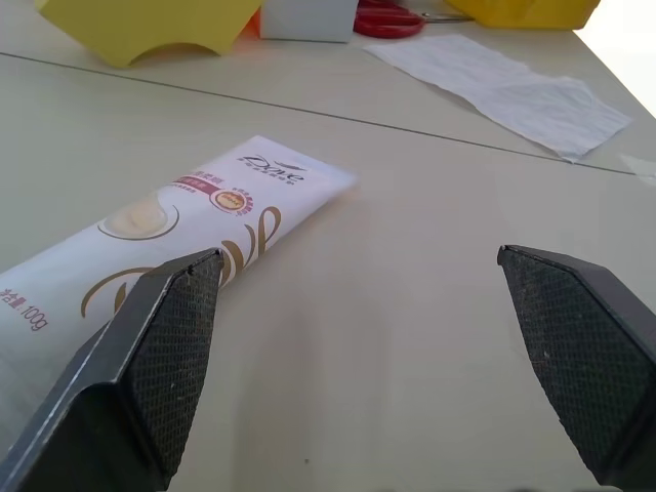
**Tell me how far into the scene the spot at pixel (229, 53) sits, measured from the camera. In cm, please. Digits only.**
30.3

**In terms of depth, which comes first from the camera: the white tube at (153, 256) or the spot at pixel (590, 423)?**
spot at pixel (590, 423)

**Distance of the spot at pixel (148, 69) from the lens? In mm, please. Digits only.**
271

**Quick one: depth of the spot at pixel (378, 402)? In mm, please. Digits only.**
126

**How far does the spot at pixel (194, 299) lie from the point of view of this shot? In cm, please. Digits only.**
8.2

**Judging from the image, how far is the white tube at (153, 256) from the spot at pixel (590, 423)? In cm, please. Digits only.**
11.1

